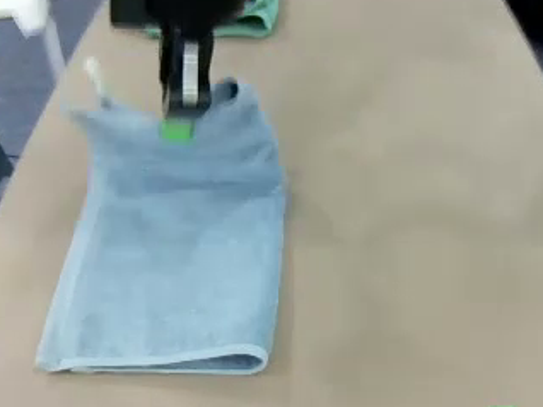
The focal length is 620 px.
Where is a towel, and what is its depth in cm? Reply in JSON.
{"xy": [166, 289], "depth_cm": 49.0}
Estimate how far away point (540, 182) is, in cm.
59.1
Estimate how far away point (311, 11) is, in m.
0.803
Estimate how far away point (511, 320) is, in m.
0.481
